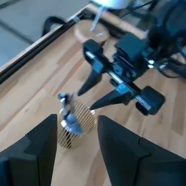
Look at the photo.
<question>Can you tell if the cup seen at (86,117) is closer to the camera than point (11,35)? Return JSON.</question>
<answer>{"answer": true}</answer>
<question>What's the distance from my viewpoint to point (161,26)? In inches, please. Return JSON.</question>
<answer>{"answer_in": 11.7}</answer>
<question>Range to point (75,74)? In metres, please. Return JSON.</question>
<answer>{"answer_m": 0.570}</answer>
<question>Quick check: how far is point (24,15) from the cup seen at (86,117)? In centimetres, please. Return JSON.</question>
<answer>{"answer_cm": 219.4}</answer>
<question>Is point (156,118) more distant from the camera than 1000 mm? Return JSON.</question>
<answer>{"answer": false}</answer>
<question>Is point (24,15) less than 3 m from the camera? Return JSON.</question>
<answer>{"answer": true}</answer>
